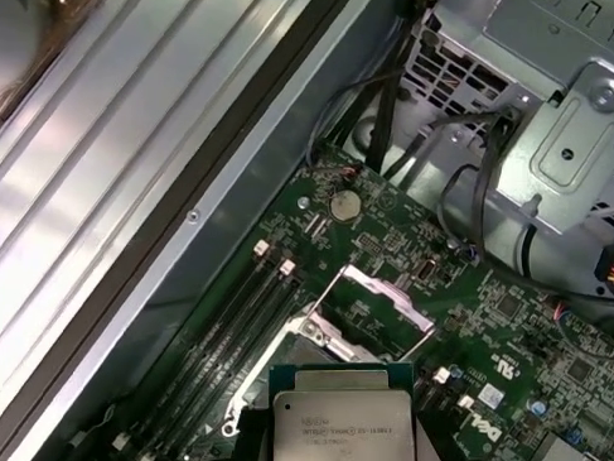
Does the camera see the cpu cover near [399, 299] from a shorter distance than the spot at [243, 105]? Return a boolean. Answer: false
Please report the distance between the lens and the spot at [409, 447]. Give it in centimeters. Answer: 15.2 centimeters
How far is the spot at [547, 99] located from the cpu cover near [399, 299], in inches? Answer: 5.8 inches
